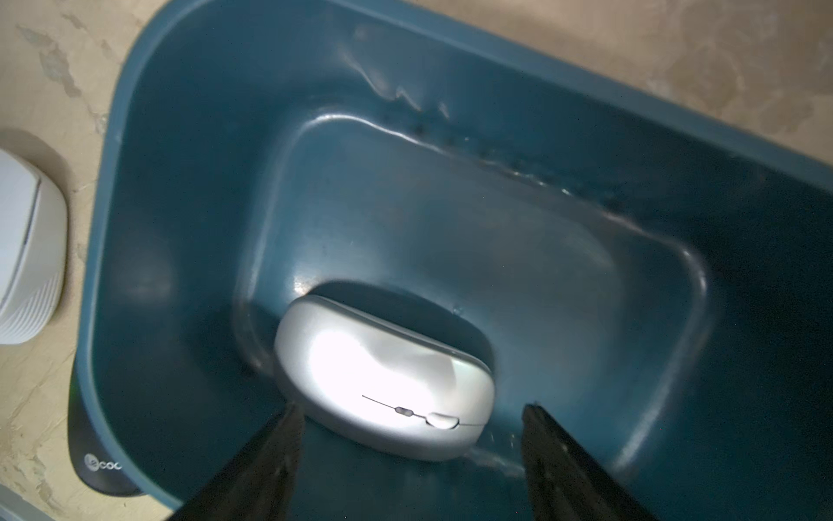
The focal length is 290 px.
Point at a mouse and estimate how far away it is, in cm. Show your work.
Position in the image: (397, 391)
Edges: (274, 342), (484, 425)
Size in the image = sqrt((484 - 274)^2 + (425 - 342)^2) = 226 px
Real size: about 10.3 cm
Depth = focal length * real size / size in the image = 290 * 10.3 / 226 = 13.2 cm
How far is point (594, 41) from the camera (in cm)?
12.9
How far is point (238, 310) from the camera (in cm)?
15.2
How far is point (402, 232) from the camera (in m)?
0.14
